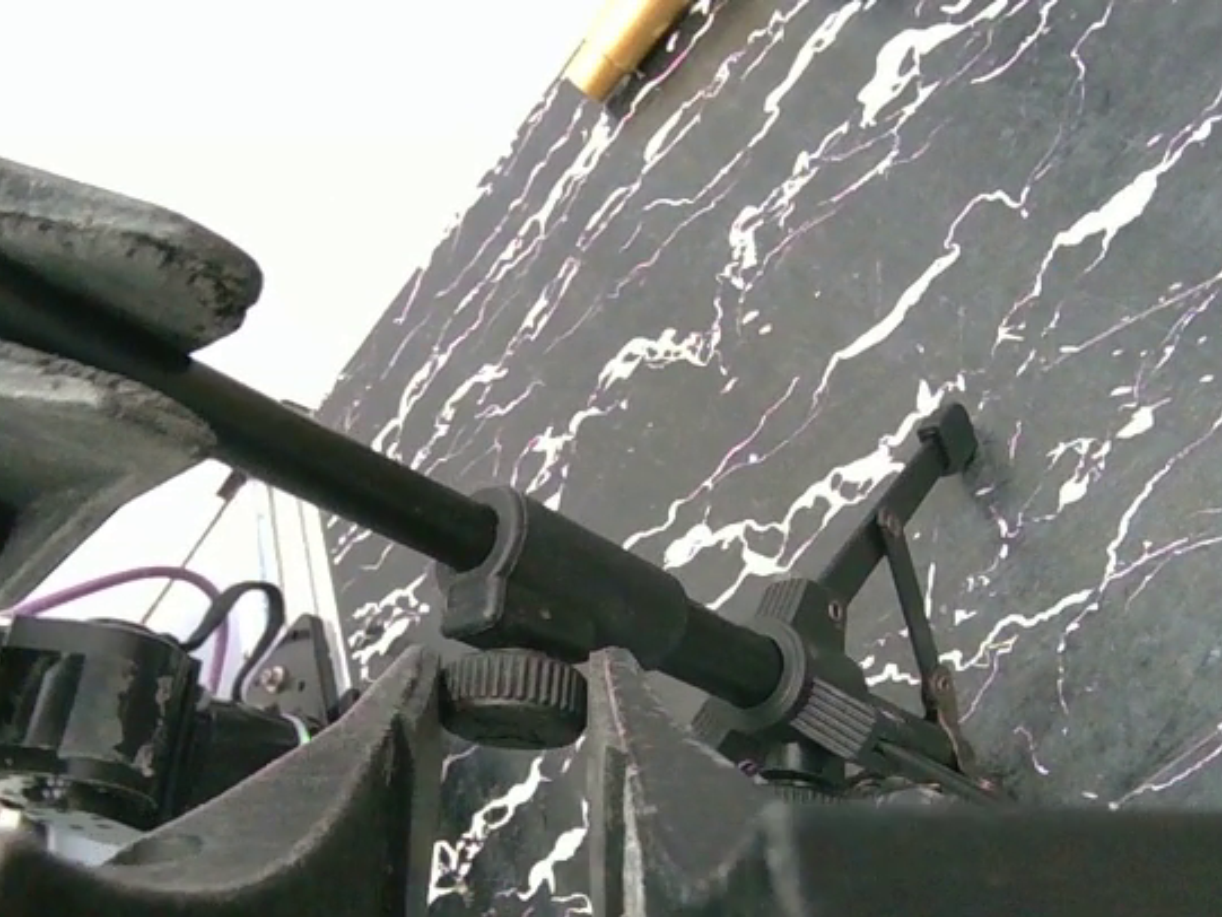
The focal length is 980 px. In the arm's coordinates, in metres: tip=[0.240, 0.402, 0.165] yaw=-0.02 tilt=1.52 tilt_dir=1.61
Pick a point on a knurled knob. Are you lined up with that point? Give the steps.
Knurled knob: at (513, 690)
Going straight down, the gripper lands at: (515, 667)
Offset right in the picture ~ 0.006 m
Offset up in the picture ~ -0.008 m
Picture right, in the arm's axes = (cos(yaw), sin(yaw)) = (cos(-0.02), sin(-0.02)) = (1.000, -0.020)
Picture up, in the arm's axes = (-sin(yaw), cos(yaw)) = (0.020, 1.000)
Move = offset right * picture right + offset up * picture up = 0.006 * (1.000, -0.020) + (-0.008) * (0.020, 1.000) = (0.006, -0.008) m
New position = tip + move = (0.240, 0.402) + (0.006, -0.008) = (0.246, 0.394) m
Length of the move = sqrt(0.006**2 + (-0.008)**2) = 0.010 m
Lined up (within 0.02 m)? 0.010 < 0.02, so yes
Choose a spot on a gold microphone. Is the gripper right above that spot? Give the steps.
Gold microphone: at (595, 62)
Going straight down, the gripper lands at: (515, 667)
Offset right in the picture ~ -0.072 m (measured parallel to the ground, though from here the point appears right of the landing spot)
Offset up in the picture ~ 0.416 m
Picture right, in the arm's axes = (cos(yaw), sin(yaw)) = (cos(-0.02), sin(-0.02)) = (1.000, -0.020)
Picture up, in the arm's axes = (-sin(yaw), cos(yaw)) = (0.020, 1.000)
Move = offset right * picture right + offset up * picture up = -0.072 * (1.000, -0.020) + 0.416 * (0.020, 1.000) = (-0.064, 0.417) m
New position = tip + move = (0.240, 0.402) + (-0.064, 0.417) = (0.176, 0.819) m
Length of the move = sqrt((-0.064)**2 + 0.417**2) = 0.422 m
Lined up (within 0.02 m)? 0.422 >= 0.02, so no
